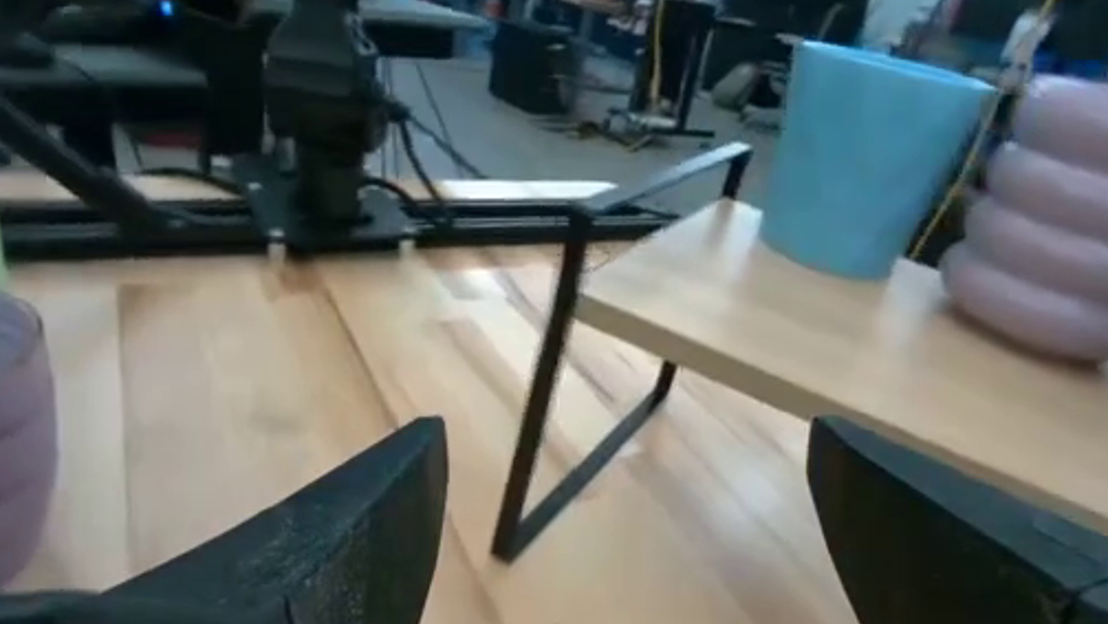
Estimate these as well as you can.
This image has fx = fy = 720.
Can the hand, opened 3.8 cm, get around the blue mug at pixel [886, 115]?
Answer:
No.
